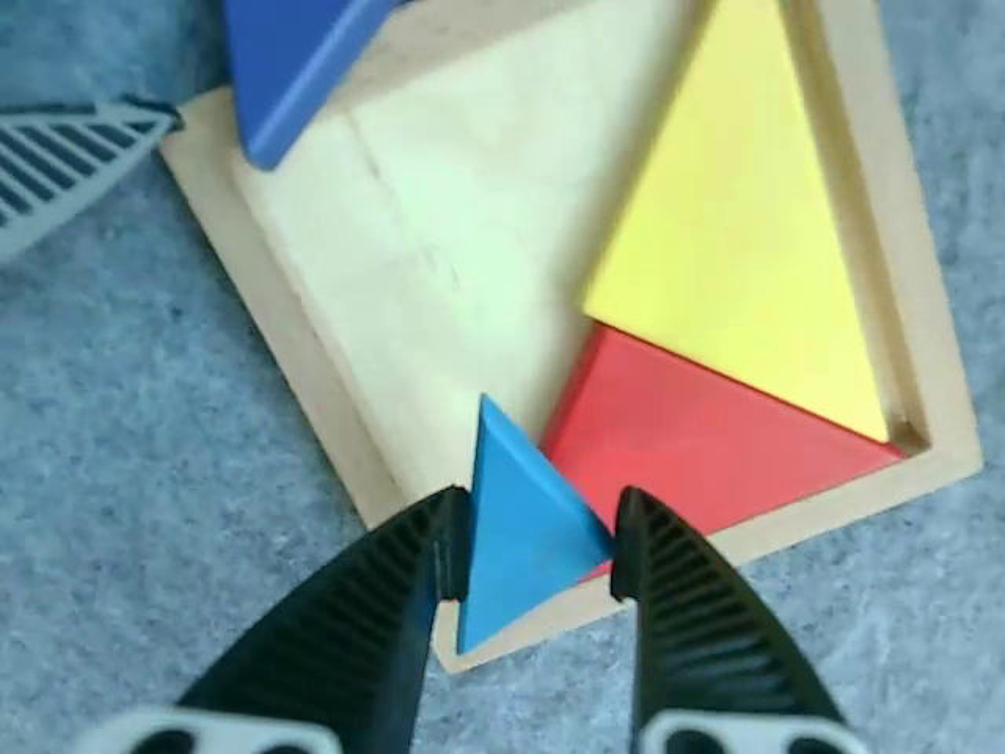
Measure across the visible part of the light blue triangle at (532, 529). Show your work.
Actual span ≈ 2.2 cm
Opposite edges: (472, 524), (611, 537)
Apparent span = sqrt((611 - 472)^2 + (537 - 524)^2) = 140 px
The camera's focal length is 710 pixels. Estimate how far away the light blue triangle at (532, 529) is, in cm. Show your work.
Depth = focal length * actual span / apparent span = 710 * 2.2 / 140 = 11.2 cm
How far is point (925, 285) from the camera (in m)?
0.134
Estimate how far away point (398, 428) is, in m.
0.143
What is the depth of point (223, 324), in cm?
13.6
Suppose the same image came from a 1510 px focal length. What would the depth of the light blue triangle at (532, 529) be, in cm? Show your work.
Depth = focal length * actual span / apparent span = 1510 * 2.2 / 140 = 23.7 cm
